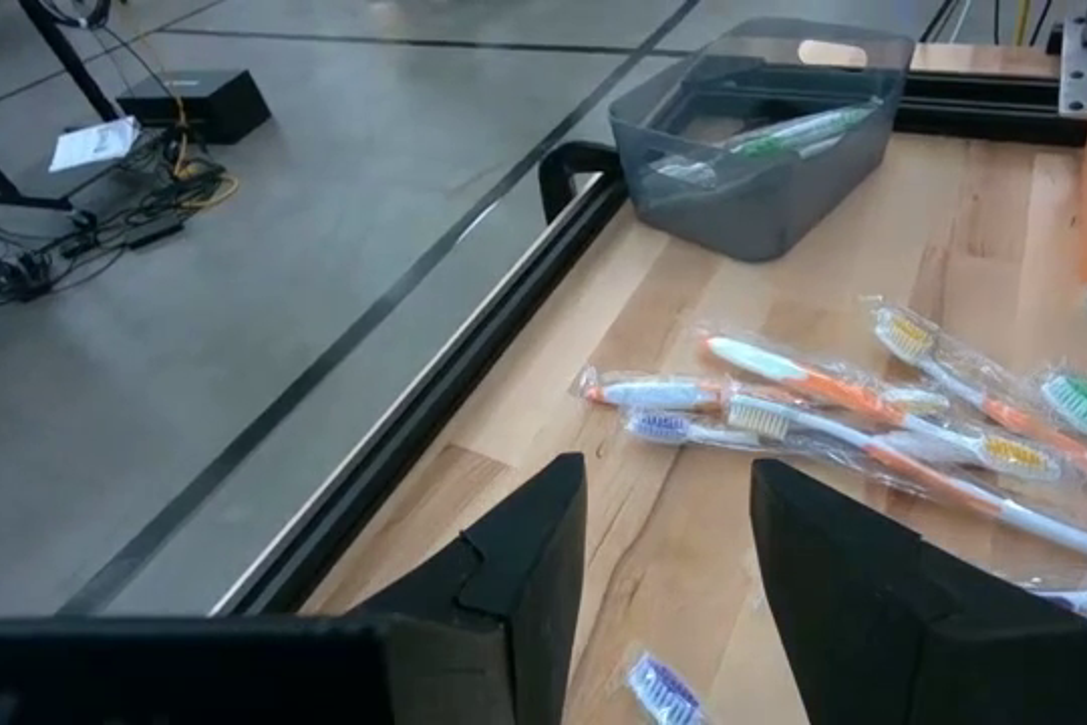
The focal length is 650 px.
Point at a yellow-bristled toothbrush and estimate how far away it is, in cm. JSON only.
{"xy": [1003, 454], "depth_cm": 29.0}
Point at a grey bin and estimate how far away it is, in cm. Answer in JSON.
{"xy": [739, 202], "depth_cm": 40.5}
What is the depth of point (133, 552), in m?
1.406
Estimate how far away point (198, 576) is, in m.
1.333
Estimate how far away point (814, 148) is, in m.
0.407
